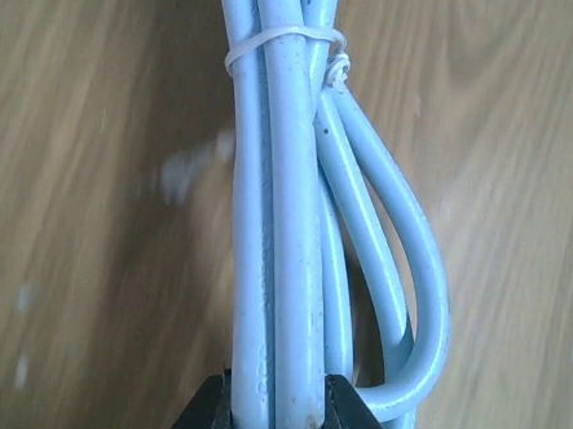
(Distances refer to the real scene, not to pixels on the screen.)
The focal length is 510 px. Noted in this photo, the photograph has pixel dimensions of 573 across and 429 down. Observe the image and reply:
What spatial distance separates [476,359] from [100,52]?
0.117m

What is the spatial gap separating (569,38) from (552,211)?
5.2cm

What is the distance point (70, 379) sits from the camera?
0.104 meters

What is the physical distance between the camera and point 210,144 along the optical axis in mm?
119

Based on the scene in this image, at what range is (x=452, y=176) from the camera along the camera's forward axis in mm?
133

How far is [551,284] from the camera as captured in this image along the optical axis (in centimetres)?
13.4

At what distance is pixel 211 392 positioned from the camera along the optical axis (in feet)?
0.253

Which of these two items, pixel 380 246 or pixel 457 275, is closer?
pixel 380 246

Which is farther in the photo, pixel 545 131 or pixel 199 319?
pixel 545 131

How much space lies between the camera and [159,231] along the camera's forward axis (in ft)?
0.370

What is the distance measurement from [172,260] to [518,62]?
0.109m

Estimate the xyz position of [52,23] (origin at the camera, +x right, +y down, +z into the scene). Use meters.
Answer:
(-0.053, -0.043, 0.114)

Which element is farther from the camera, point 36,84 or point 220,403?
point 36,84

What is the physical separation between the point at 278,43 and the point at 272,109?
11 mm

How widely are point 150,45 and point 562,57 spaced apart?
0.114m

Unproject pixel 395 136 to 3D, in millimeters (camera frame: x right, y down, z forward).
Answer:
(28, -20, 131)

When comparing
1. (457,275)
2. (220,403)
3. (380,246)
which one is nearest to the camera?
(220,403)

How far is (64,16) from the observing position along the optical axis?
0.115 meters

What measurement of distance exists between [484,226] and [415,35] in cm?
5.4

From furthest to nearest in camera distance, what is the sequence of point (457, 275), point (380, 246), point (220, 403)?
point (457, 275), point (380, 246), point (220, 403)

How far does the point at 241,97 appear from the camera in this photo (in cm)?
8.6

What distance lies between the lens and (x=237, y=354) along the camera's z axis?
77 mm

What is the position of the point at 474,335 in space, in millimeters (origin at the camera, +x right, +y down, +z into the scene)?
(47, 30, 127)
